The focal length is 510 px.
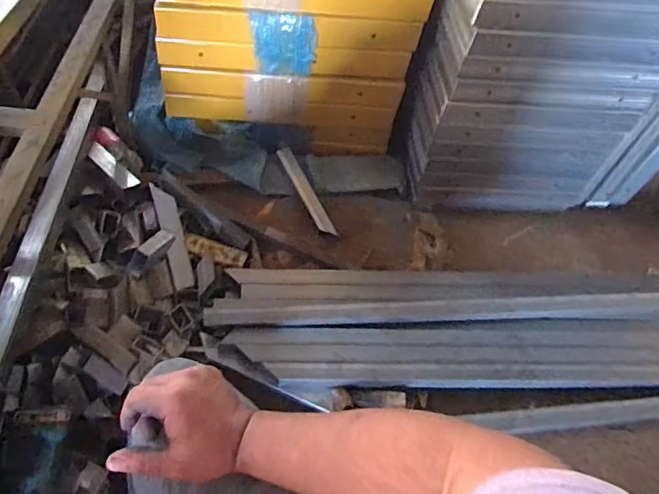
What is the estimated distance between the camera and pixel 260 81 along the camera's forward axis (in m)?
1.222

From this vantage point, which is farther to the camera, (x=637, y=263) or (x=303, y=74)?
(x=637, y=263)

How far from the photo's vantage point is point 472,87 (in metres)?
1.073

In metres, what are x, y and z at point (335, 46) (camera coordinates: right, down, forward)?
(0.010, -0.474, 1.176)

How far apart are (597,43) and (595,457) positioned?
834 mm

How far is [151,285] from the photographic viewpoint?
110.8 centimetres

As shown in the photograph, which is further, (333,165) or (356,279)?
(333,165)

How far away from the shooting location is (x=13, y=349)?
91.6cm

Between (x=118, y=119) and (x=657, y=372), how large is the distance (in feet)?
4.659

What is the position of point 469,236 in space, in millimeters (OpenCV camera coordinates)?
(362, -32, 1404)

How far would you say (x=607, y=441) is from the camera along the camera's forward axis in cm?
118.7

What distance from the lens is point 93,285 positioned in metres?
1.034

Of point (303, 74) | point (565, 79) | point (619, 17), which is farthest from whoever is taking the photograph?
point (303, 74)

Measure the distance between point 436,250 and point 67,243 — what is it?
0.900 m

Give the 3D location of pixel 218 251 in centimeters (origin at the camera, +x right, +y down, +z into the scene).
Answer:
(-27.7, 1.0, 122.9)

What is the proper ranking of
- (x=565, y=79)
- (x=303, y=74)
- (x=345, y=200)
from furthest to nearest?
(x=345, y=200) > (x=303, y=74) > (x=565, y=79)

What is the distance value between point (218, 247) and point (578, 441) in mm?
888

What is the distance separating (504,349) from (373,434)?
0.781 meters

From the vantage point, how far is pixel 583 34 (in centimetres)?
99.8

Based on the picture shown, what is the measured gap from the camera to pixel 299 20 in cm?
111.5

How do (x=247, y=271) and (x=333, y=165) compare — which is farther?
(x=333, y=165)

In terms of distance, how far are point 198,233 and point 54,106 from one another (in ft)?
1.495

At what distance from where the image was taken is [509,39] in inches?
38.98
